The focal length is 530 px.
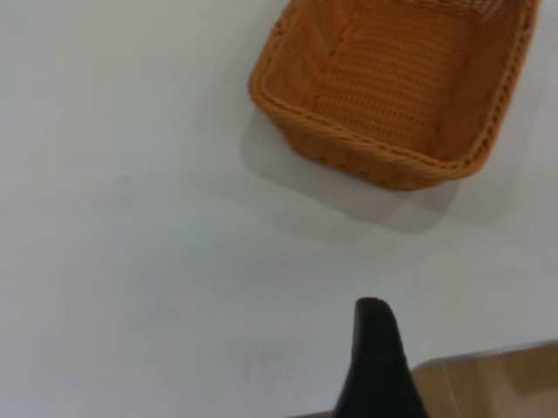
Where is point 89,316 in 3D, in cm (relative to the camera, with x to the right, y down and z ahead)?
(-15.9, 8.3, 43.7)

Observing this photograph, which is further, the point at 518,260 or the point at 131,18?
the point at 131,18

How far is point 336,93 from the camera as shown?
20.70 inches

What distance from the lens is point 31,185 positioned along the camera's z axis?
0.492m

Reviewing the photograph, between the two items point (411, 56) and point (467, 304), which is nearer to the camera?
point (467, 304)

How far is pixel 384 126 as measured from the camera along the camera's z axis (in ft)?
1.680

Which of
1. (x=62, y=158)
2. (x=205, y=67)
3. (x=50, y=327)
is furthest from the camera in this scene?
(x=205, y=67)

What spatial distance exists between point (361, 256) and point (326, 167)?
95 millimetres

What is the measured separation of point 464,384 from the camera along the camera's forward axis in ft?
4.317

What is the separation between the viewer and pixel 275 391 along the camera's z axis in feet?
1.348

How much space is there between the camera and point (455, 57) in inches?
21.42

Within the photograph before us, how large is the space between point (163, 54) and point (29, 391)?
1.146 ft

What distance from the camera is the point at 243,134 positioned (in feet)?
1.711

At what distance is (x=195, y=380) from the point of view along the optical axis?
1.361ft

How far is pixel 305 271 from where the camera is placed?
456mm

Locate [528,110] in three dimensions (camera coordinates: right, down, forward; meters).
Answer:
(0.242, -0.105, 0.535)

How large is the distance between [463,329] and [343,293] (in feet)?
0.326

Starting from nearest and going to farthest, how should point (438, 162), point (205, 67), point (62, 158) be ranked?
point (438, 162) → point (62, 158) → point (205, 67)

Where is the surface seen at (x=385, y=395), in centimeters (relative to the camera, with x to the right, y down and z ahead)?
(1.6, 2.9, 8.7)

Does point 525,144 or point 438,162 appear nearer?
point 438,162

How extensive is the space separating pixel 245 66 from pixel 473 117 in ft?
0.802

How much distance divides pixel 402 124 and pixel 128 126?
265 mm

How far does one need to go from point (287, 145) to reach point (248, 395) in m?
0.233
